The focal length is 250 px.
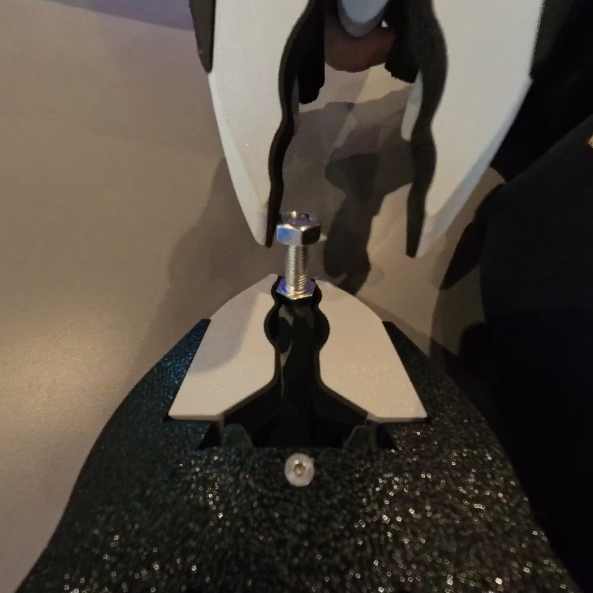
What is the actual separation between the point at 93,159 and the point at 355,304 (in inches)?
7.58

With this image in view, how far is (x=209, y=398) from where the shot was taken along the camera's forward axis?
6.7cm

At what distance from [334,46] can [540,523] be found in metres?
0.215

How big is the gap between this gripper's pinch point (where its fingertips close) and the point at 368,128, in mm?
137

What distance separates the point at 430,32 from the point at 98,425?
20.2cm

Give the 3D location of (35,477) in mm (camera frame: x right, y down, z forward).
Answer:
(-122, 85, 116)

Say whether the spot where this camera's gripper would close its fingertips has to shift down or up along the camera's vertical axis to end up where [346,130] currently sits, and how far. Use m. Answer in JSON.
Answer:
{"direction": "up", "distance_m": 0.115}

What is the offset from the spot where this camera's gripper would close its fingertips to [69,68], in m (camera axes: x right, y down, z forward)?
(-0.165, -0.157, 0.037)

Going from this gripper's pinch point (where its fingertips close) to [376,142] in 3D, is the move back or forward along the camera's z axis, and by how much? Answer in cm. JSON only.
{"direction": "forward", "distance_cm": 4.2}

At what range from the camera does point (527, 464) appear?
10.9 cm

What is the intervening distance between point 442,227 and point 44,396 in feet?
0.645

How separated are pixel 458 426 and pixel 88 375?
164mm

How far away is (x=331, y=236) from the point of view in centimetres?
16.3

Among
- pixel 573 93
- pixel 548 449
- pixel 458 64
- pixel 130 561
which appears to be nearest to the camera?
pixel 130 561

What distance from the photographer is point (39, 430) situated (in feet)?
0.398

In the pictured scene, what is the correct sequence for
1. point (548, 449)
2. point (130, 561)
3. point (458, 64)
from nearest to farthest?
point (130, 561) < point (458, 64) < point (548, 449)

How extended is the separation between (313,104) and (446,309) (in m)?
0.178

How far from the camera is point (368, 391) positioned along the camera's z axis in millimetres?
69

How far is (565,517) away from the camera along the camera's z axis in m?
0.090

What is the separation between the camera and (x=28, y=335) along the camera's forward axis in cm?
13.2

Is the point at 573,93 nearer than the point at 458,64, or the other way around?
the point at 458,64

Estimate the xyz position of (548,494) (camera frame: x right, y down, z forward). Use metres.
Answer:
(0.098, 0.077, 0.097)

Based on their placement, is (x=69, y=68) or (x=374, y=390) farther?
(x=69, y=68)

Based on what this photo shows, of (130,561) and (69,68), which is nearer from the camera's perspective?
(130,561)

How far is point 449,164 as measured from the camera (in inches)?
3.03

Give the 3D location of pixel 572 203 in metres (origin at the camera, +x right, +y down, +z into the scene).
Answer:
(0.100, -0.034, 0.090)

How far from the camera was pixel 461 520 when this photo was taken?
0.043 metres
